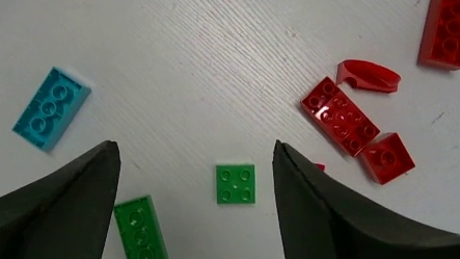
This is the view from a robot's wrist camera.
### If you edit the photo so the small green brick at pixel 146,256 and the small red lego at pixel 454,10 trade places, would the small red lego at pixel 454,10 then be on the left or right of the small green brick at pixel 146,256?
Left

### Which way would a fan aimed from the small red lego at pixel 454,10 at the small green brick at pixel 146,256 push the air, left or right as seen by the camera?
Left

